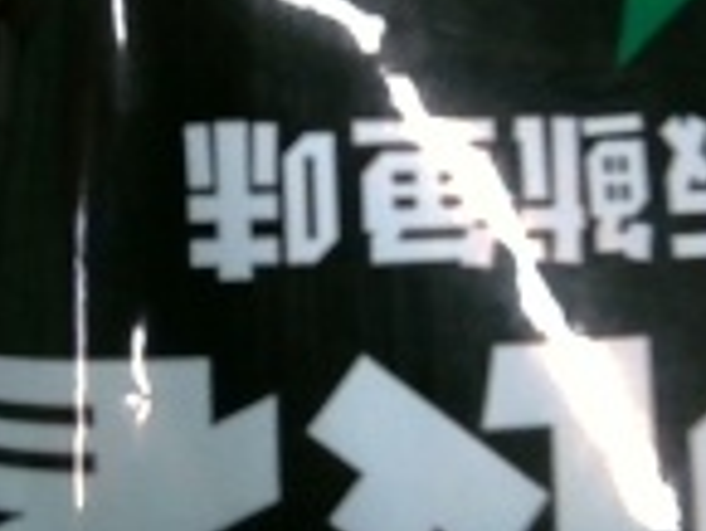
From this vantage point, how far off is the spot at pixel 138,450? 2.3in
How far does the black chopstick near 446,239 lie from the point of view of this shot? can't see any black chopstick
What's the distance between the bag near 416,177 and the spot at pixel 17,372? 1.0in
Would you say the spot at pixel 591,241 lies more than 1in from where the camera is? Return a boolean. true
